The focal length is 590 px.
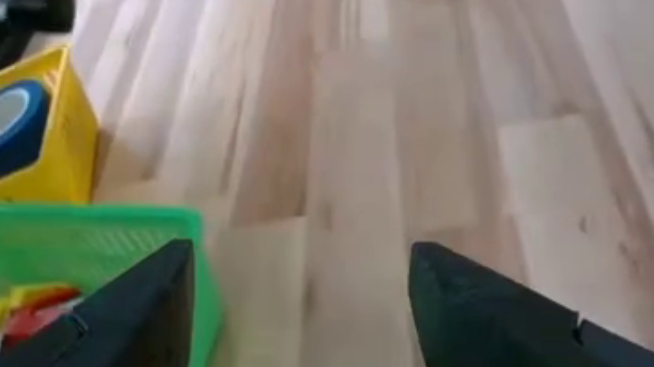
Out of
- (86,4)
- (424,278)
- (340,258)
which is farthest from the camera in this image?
(86,4)

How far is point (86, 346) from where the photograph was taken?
63mm

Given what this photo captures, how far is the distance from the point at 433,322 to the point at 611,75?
22.9 centimetres

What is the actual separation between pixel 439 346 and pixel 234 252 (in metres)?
0.20

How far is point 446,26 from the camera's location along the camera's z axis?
34.2cm

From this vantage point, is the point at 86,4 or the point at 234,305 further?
the point at 86,4

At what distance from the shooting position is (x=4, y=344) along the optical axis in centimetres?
27.4

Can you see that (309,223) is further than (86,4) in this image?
No

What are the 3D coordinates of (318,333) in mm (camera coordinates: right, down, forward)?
(-4, 61, 244)

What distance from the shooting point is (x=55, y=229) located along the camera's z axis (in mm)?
259

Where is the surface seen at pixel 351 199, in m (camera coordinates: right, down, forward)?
(0.011, 0.008, 0.283)

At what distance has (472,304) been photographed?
8.4 cm

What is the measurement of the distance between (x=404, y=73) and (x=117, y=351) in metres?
0.28

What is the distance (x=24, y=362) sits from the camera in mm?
59

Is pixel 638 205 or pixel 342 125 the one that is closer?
pixel 638 205

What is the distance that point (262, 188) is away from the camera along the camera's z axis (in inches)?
12.05

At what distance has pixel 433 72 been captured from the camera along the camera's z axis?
0.32m

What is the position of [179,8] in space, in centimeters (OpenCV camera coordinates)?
(-11.9, -14.2, 46.5)

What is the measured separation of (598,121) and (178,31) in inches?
11.79

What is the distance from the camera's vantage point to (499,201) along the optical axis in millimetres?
258

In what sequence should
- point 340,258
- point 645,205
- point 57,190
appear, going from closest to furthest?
1. point 645,205
2. point 340,258
3. point 57,190

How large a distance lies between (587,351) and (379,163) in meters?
0.22

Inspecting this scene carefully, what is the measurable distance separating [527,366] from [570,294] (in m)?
0.17
